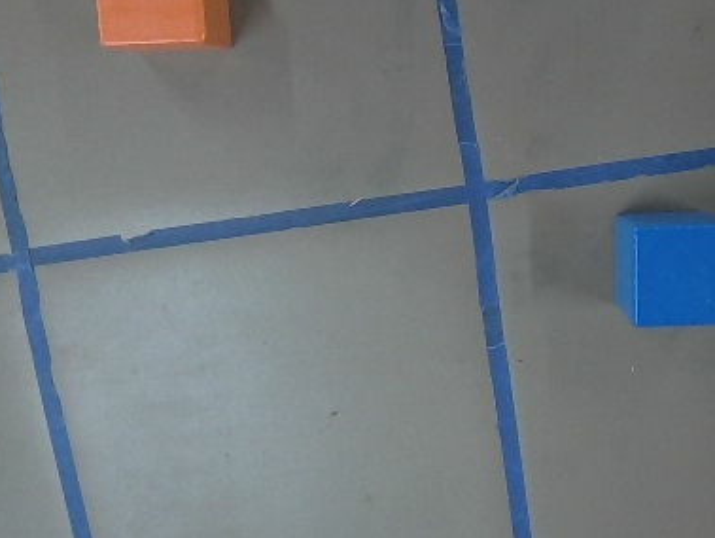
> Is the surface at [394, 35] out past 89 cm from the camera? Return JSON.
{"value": false}
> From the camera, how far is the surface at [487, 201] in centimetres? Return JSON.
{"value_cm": 45.9}
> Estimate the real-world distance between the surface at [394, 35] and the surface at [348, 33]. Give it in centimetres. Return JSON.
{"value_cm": 2.3}
